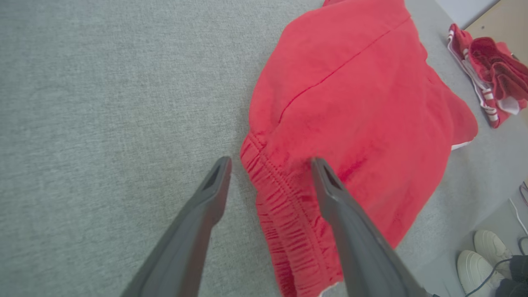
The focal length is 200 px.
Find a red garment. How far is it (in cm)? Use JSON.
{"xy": [354, 105], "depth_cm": 13.1}
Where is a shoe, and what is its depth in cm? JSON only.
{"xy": [473, 267], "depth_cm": 60.5}
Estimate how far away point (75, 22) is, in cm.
14.1
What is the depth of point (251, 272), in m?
0.131
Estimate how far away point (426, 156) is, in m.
0.163
